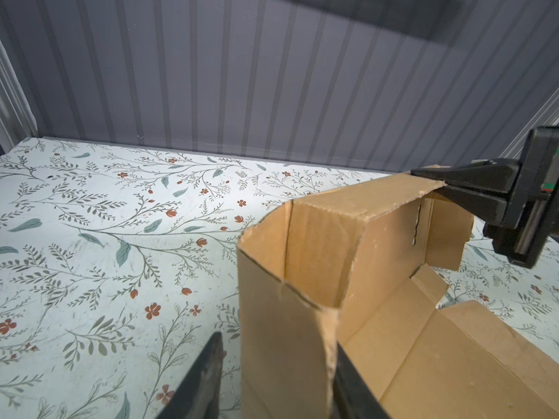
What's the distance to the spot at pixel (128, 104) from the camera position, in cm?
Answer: About 46.0 cm.
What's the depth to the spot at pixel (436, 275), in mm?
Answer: About 361 mm.
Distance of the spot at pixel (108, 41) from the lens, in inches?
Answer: About 15.5 in.
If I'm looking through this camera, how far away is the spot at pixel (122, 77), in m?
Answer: About 0.429 m.
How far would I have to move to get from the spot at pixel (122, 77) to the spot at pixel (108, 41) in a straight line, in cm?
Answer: About 5.3 cm.
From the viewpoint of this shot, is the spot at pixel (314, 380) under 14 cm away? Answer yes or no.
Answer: Yes.
